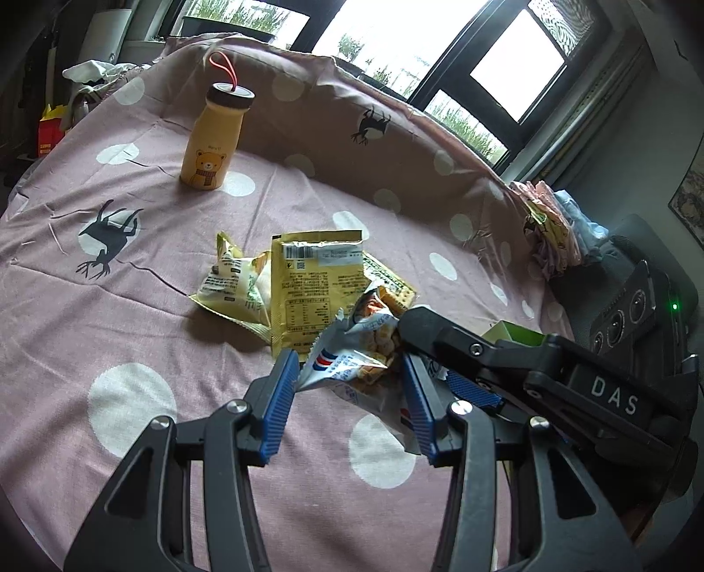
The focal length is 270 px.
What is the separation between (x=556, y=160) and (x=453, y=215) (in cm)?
99.6

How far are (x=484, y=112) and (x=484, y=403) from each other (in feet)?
4.692

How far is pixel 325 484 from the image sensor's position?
0.504 feet

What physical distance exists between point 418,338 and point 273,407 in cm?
6.4

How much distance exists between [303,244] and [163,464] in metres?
0.223

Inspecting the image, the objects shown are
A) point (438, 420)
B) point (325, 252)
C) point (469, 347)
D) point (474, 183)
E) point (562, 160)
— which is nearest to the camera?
point (438, 420)

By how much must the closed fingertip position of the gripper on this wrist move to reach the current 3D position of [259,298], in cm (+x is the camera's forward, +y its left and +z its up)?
(8.1, 7.7, 2.6)

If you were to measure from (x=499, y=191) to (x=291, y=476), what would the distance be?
0.765 meters

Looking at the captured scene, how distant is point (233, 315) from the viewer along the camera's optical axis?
198 millimetres

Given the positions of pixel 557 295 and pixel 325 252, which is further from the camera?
pixel 557 295

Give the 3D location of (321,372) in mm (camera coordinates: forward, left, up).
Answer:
(115, 14, -37)

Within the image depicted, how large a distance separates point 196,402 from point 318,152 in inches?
18.96

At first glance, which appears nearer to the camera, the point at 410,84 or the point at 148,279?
the point at 148,279

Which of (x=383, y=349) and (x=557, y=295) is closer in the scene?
(x=383, y=349)

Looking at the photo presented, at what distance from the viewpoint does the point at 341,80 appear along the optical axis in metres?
0.457

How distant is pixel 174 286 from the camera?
19.5 centimetres

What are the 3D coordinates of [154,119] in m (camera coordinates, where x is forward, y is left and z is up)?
(0.303, 0.346, 0.293)

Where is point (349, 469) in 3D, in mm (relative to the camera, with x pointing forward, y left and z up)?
(171, 3, -137)

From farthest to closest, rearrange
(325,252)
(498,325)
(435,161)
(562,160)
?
(562,160) > (435,161) > (498,325) > (325,252)

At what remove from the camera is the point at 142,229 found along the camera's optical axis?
0.205 meters

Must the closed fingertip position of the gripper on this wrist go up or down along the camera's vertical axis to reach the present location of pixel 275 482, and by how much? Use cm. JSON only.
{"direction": "down", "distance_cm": 9.4}

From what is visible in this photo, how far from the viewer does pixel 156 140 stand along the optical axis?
293 mm

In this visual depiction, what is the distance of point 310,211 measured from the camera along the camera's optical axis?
1.240 feet

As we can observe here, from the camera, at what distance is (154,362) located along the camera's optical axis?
0.148 meters

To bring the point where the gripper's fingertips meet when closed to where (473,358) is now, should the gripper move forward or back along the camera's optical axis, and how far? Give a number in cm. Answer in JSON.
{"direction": "back", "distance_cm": 4.0}

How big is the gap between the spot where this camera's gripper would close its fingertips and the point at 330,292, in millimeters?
111

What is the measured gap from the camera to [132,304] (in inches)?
6.35
